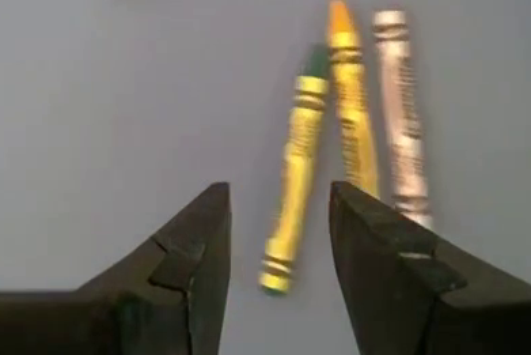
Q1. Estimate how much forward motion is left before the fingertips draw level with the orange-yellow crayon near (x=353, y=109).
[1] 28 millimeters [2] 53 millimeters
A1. [2]

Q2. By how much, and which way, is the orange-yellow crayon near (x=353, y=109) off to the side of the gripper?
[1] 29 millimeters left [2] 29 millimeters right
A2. [2]

